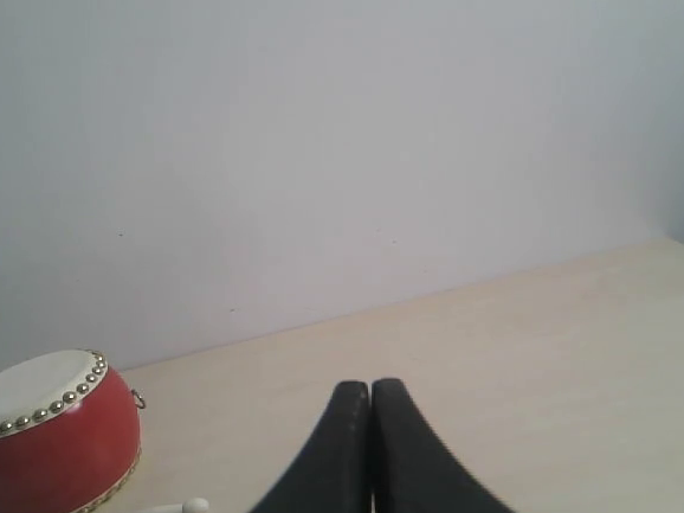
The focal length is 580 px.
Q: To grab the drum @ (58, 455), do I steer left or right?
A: left
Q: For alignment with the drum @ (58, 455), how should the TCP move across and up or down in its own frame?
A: left 227mm, then down 220mm
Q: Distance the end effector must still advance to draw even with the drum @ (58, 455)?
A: 269mm
